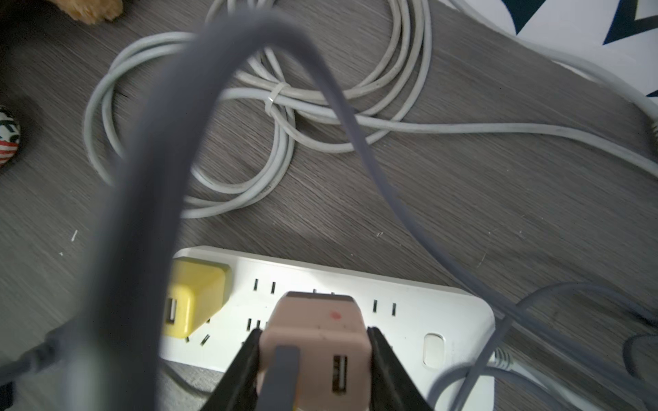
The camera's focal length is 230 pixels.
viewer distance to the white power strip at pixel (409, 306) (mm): 154
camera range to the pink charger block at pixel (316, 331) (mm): 77
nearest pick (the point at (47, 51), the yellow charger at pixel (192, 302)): yellow charger at pixel (192, 302)
